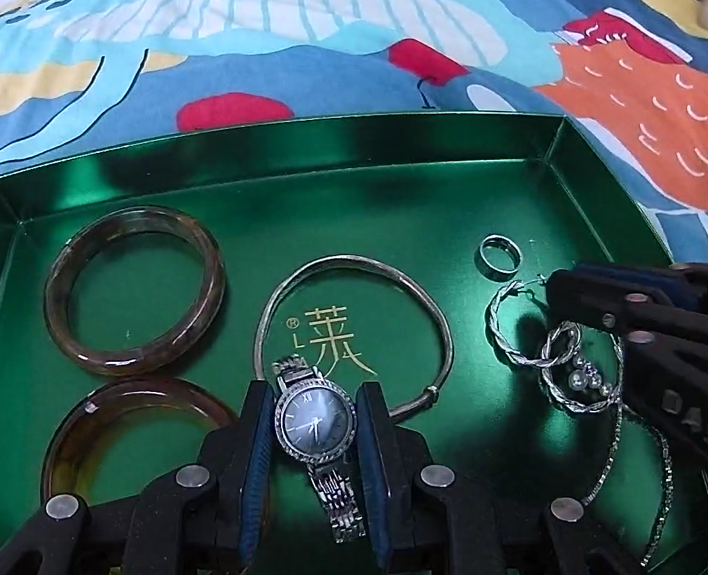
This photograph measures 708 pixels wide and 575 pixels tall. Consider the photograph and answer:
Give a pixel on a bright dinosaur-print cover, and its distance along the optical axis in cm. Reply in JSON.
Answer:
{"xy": [305, 13], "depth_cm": 30.9}

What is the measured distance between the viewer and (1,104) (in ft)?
0.78

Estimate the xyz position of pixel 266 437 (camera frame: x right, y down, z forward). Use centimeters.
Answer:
(-2.1, 3.7, 10.0)

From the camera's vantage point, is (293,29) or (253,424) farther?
(293,29)

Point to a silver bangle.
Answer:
(352, 322)

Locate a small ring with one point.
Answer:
(499, 253)

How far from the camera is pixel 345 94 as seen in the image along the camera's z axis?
9.25 inches

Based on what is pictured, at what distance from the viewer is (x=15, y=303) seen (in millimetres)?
144

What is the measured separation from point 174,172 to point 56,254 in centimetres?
6.7

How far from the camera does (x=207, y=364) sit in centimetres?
14.3

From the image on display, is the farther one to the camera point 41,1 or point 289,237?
point 41,1

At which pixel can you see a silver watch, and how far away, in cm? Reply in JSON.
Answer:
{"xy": [315, 427], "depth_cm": 10.7}

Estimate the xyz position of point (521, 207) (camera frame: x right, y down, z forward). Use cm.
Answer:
(8.3, -3.9, 20.0)

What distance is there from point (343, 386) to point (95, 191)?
14.1 centimetres

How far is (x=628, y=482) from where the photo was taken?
0.424 ft

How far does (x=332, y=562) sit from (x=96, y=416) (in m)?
0.09

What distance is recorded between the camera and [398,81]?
0.24 metres

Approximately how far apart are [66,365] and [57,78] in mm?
267

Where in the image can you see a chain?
(668,480)

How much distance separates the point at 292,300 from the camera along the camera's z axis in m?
0.16

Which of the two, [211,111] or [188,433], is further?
[211,111]

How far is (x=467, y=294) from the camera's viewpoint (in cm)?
17.0
